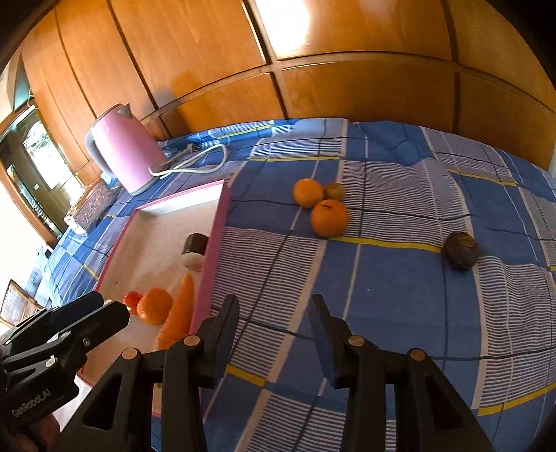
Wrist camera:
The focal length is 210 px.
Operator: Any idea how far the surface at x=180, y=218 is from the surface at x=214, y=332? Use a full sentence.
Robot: A string stretched from the surface at x=180, y=218 to the surface at x=214, y=332 would measure 11 inches.
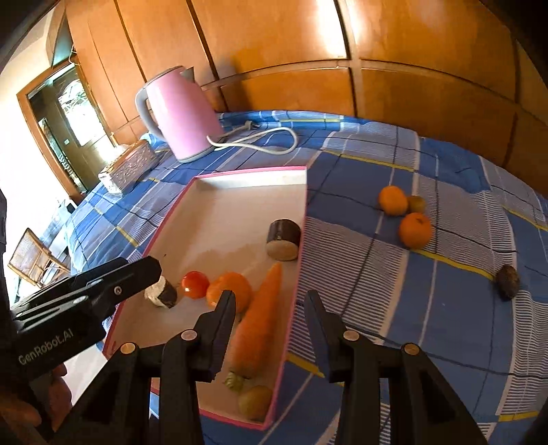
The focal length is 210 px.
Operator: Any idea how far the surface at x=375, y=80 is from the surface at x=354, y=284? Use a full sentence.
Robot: A string stretched from the surface at x=375, y=80 to the surface at x=354, y=284 would measure 16 inches.
